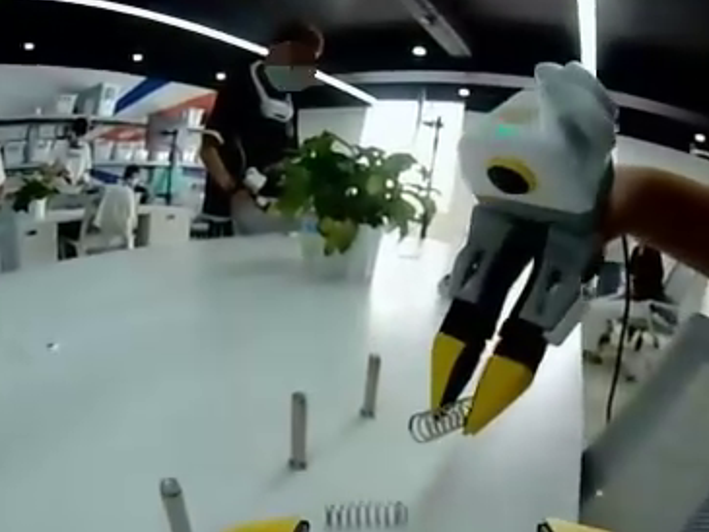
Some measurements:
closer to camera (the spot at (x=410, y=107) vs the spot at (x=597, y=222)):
the spot at (x=597, y=222)
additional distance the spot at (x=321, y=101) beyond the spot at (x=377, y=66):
106 cm
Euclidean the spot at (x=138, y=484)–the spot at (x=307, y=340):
32 cm
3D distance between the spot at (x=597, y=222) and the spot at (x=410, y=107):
577 cm
